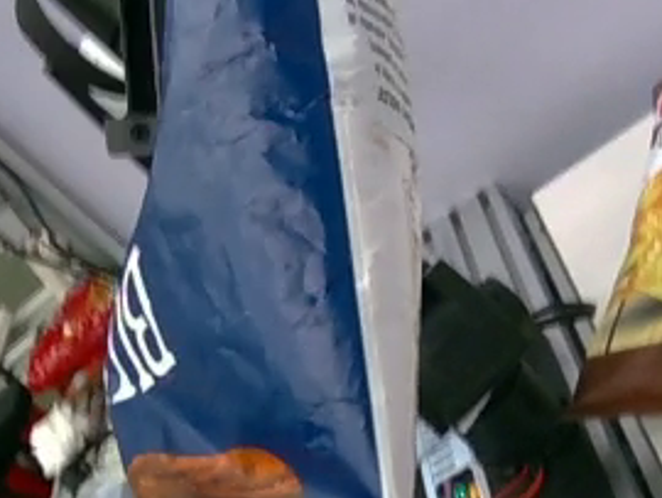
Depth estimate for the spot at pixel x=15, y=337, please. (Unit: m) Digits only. 1.44
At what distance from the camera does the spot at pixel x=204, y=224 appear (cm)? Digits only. 12
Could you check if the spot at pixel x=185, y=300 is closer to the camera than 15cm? Yes.
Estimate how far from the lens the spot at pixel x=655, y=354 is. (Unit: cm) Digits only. 55
